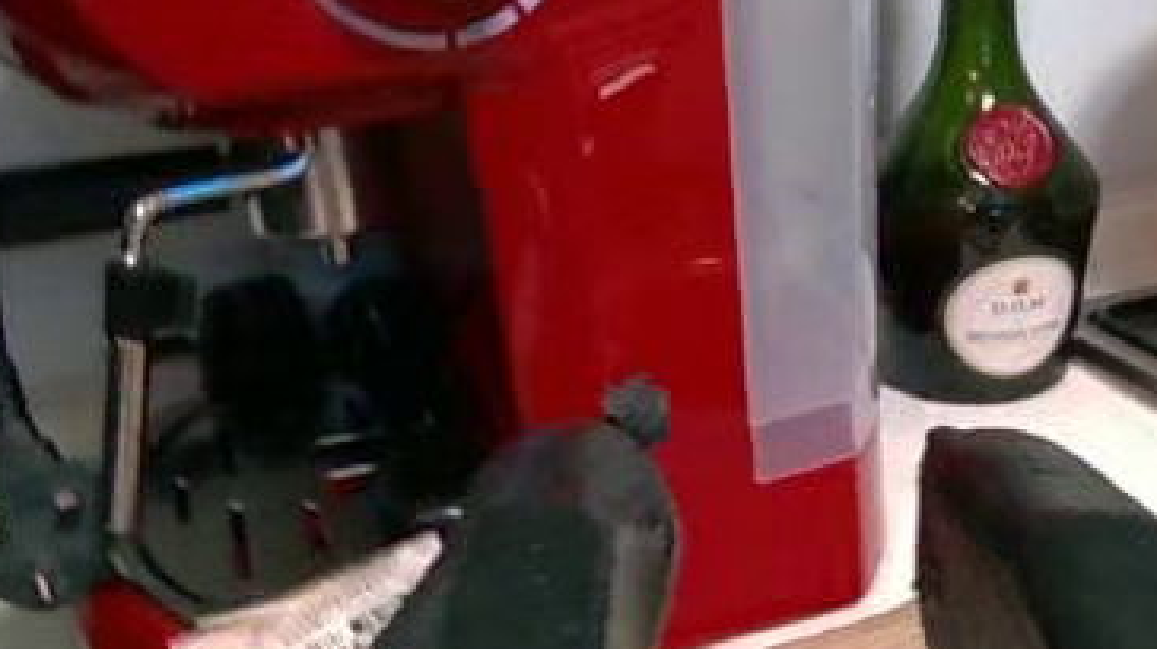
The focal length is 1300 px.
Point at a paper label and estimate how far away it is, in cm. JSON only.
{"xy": [1006, 316], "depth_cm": 52.9}
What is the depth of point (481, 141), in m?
0.336
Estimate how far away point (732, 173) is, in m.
0.355
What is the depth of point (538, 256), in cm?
34.9
